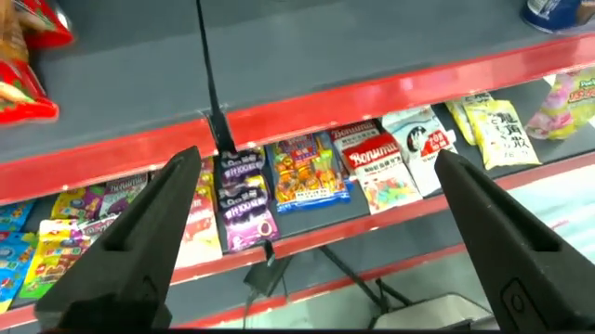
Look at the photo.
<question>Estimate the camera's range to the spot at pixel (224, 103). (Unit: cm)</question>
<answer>About 29.6 cm</answer>
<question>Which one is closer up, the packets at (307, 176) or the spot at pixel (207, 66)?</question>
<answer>The spot at pixel (207, 66)</answer>
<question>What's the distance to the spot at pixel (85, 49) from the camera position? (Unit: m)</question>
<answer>About 0.362 m</answer>
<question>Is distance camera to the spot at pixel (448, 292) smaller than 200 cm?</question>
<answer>Yes</answer>
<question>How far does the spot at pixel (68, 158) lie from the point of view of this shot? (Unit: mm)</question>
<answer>About 291 mm</answer>
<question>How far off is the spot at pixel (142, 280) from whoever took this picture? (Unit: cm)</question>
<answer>About 8.0 cm</answer>
